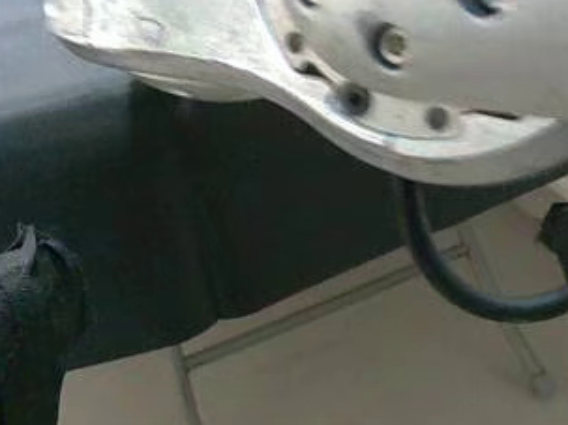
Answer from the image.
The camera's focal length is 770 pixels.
Point 469,293: less than 10 inches from camera? Answer yes or no.
Yes.

How far is point 6,154 to point 209,248? Use inches.
Roughly 3.3 inches.

Camera-to-point 192,244 range? Use inches.
Roughly 11.5 inches.

What depth does the camera see point 209,248 at? Use inches.
Roughly 11.7 inches.

Depth of point 6,154 from the viewer? Use inches.
Roughly 10.0 inches.

Determine whether point 353,139 is positioned at a distance of less than 7 inches from the camera. Answer yes or no.
Yes.

What depth would a depth sensor at the camera report for point 75,8? Use inches.
Roughly 5.8 inches.

